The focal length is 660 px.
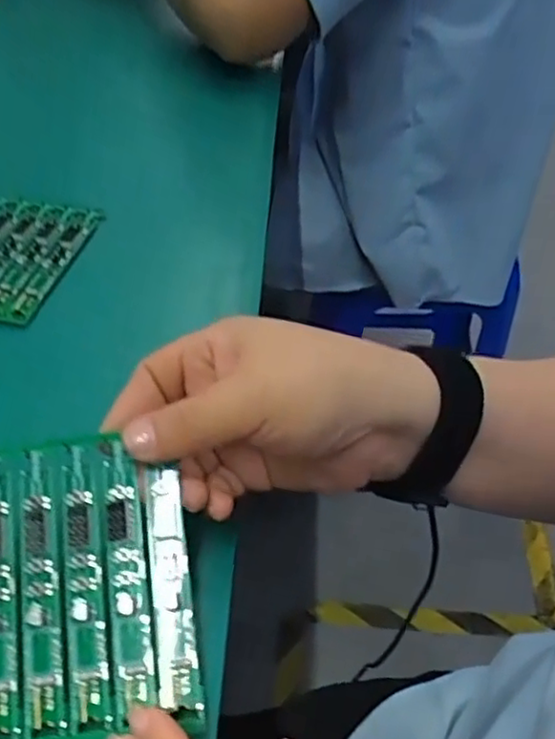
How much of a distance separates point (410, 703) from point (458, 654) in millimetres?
665

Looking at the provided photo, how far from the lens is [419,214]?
0.834 m

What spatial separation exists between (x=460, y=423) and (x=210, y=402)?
103mm

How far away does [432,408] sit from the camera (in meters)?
0.263

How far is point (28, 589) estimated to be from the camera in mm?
236

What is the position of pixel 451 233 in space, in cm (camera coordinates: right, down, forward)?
(20.8, -14.9, 86.4)

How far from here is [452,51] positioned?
0.717 meters

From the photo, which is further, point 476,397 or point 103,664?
point 476,397

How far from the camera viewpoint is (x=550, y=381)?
0.310 m

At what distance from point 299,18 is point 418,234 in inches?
11.95

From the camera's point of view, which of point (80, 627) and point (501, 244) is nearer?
point (80, 627)

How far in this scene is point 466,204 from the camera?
0.851m

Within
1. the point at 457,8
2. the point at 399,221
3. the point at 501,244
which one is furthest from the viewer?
the point at 501,244

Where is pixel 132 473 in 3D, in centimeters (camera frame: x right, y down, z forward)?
(-5.9, 4.4, 26.1)

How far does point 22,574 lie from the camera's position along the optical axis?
0.238 m

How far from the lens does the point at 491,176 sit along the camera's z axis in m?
0.848

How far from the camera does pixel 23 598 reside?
0.234 meters

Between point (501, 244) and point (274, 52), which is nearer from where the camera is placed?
point (274, 52)

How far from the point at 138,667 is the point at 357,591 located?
0.889 meters

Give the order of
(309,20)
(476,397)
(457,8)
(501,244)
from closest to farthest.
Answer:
1. (476,397)
2. (309,20)
3. (457,8)
4. (501,244)

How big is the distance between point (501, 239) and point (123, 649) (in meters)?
0.808

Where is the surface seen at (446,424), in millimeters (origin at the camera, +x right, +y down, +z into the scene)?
(68, 26, 272)

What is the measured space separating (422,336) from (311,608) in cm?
65.7
